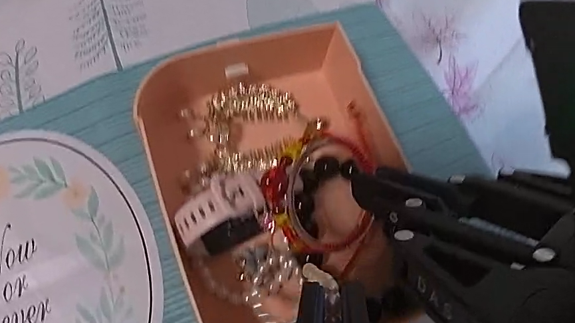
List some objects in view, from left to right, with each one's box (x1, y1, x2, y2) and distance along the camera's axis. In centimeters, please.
red bracelet: [283, 132, 374, 253]; 22.5 cm
black bead bracelet: [294, 156, 356, 239]; 24.9 cm

